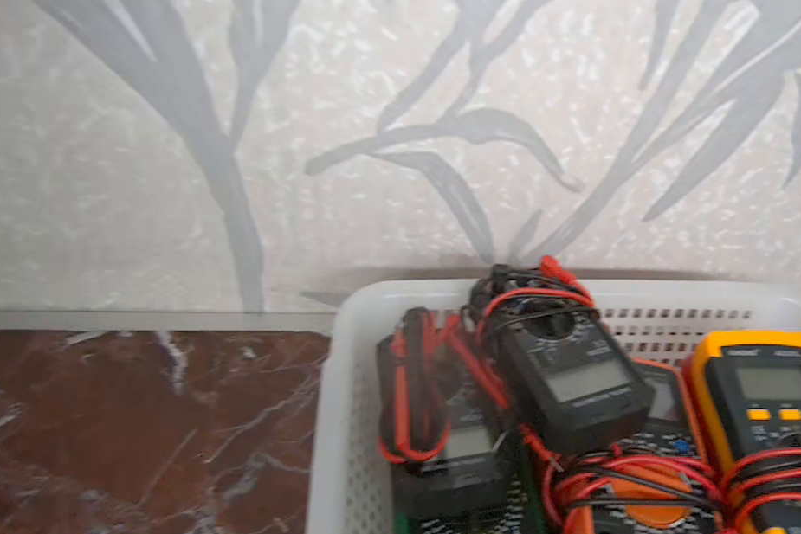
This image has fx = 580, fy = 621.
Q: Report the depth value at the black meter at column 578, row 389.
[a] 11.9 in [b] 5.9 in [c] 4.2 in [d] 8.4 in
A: a
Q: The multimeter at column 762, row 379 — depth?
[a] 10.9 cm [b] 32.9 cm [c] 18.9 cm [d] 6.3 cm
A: b
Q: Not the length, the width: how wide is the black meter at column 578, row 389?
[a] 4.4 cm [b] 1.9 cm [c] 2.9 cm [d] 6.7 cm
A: d
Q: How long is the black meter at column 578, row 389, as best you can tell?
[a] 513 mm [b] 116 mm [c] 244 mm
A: b
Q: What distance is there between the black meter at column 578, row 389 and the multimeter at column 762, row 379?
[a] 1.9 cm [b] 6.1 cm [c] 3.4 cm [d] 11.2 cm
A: d
